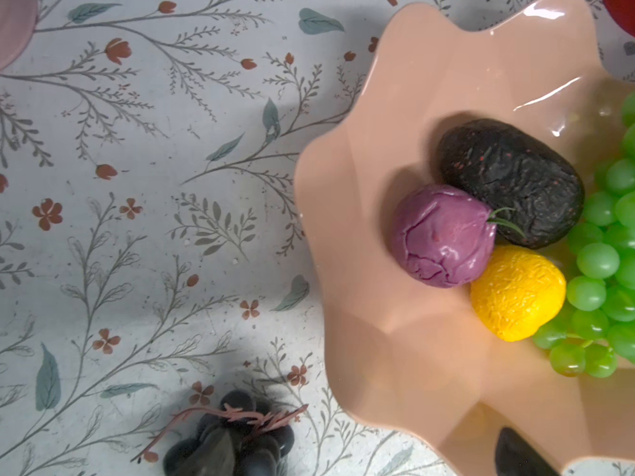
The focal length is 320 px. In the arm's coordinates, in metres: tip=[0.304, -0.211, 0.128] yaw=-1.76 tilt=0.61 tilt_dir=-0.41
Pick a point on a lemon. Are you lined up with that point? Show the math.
Lemon: at (519, 292)
Spot straight below the gripper: (342, 401)
Error right in the picture ≈ 0.097 m
Error up in the picture ≈ 0.045 m
Picture right, in the arm's axes = (cos(yaw), sin(yaw)) = (cos(-1.76), sin(-1.76)) = (-0.188, -0.982)
Picture up, in the arm's axes = (-sin(yaw), cos(yaw)) = (0.982, -0.188)
Move = error right * picture right + error up * picture up = 0.097 * (-0.188, -0.982) + 0.045 * (0.982, -0.188) = (0.026, -0.104) m
Target = tip + move = (0.304, -0.211) + (0.026, -0.104) = (0.330, -0.315) m
Length of the move = sqrt(0.026^2 + (-0.104)^2) = 0.107 m
Lined up (within 0.02 m)? 0.107 >= 0.02, so no
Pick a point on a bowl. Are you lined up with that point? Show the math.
Bowl: at (399, 355)
Spot straight below the gripper: (342, 401)
Error right in the picture ≈ 0.035 m
Error up in the picture ≈ 0.013 m
Picture right, in the arm's axes = (cos(yaw), sin(yaw)) = (cos(-1.76), sin(-1.76)) = (-0.188, -0.982)
Picture up, in the arm's axes = (-sin(yaw), cos(yaw)) = (0.982, -0.188)
Move = error right * picture right + error up * picture up = 0.035 * (-0.188, -0.982) + 0.013 * (0.982, -0.188) = (0.006, -0.037) m
Target = tip + move = (0.304, -0.211) + (0.006, -0.037) = (0.310, -0.248) m
Length of the move = sqrt(0.006^2 + (-0.037)^2) = 0.037 m
Lined up (within 0.02 m)? 0.037 >= 0.02, so no
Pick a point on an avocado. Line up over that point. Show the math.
Avocado: at (515, 186)
Spot straight below the gripper: (342, 401)
Error right in the picture ≈ 0.095 m
Error up in the picture ≈ 0.099 m
Picture right, in the arm's axes = (cos(yaw), sin(yaw)) = (cos(-1.76), sin(-1.76)) = (-0.188, -0.982)
Picture up, in the arm's axes = (-sin(yaw), cos(yaw)) = (0.982, -0.188)
Move = error right * picture right + error up * picture up = 0.095 * (-0.188, -0.982) + 0.099 * (0.982, -0.188) = (0.079, -0.112) m
Target = tip + move = (0.304, -0.211) + (0.079, -0.112) = (0.383, -0.323) m
Length of the move = sqrt(0.079^2 + (-0.112)^2) = 0.137 m
Lined up before the move (within 0.02 m)? 0.137 >= 0.02, so no
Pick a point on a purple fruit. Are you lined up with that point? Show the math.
Purple fruit: at (442, 242)
Spot straight below the gripper: (342, 401)
Error right in the picture ≈ 0.051 m
Error up in the picture ≈ 0.069 m
Picture right, in the arm's axes = (cos(yaw), sin(yaw)) = (cos(-1.76), sin(-1.76)) = (-0.188, -0.982)
Picture up, in the arm's axes = (-sin(yaw), cos(yaw)) = (0.982, -0.188)
Move = error right * picture right + error up * picture up = 0.051 * (-0.188, -0.982) + 0.069 * (0.982, -0.188) = (0.058, -0.063) m
Target = tip + move = (0.304, -0.211) + (0.058, -0.063) = (0.362, -0.274) m
Length of the move = sqrt(0.058^2 + (-0.063)^2) = 0.086 m
Lined up (within 0.02 m)? 0.086 >= 0.02, so no
